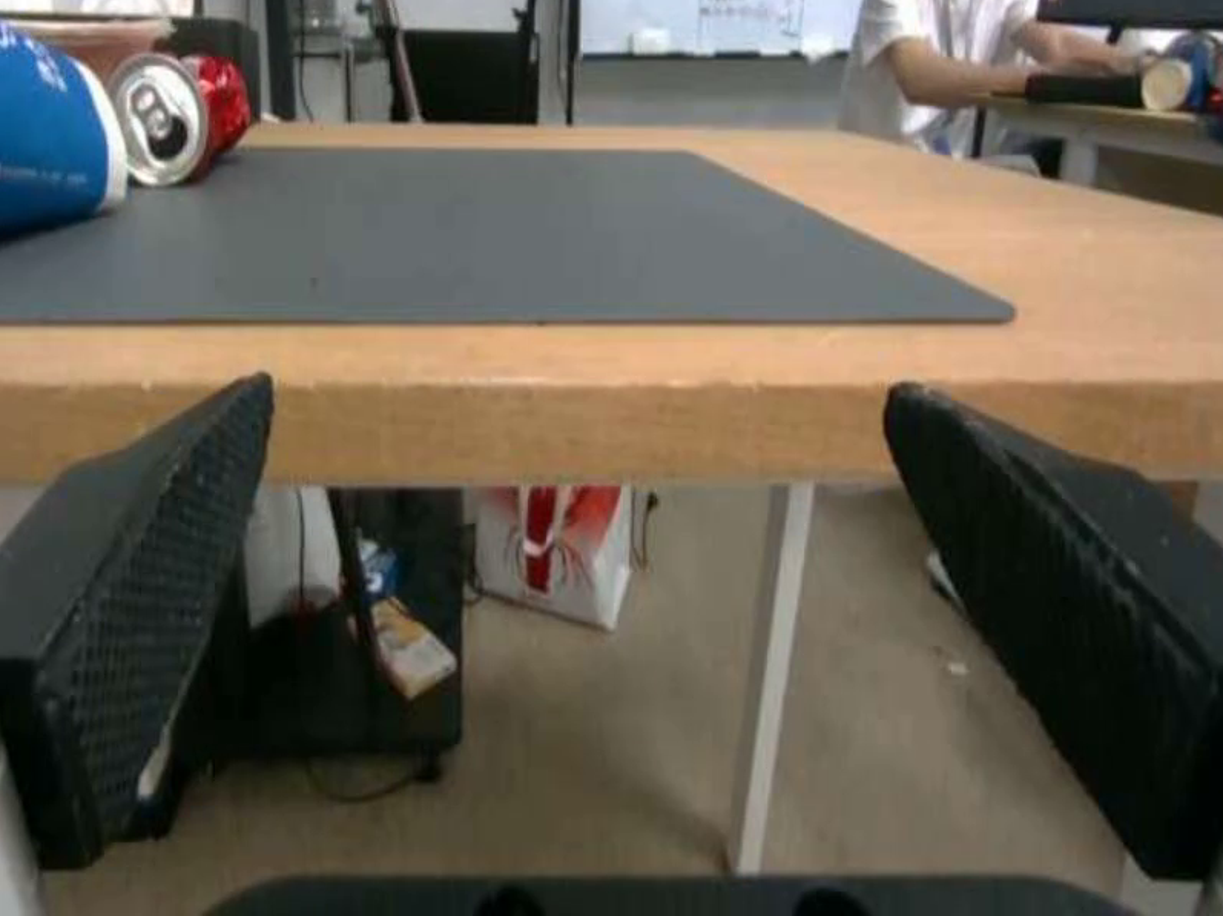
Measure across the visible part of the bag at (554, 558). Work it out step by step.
True size ≈ 29.9 cm
Opposite edges: (476, 558), (628, 558)
Size in pixels = 628 - 476 = 152 px
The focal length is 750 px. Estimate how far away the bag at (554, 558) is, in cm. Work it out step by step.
Distance = focal length * true size / size in pixels = 750 * 29.9 / 152 = 147.5 cm
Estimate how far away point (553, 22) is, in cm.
266.1
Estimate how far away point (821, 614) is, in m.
1.472
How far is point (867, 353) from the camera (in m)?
0.202
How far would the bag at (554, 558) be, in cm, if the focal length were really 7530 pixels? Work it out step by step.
Distance = focal length * true size / size in pixels = 7530 * 29.9 / 152 = 1481.2 cm
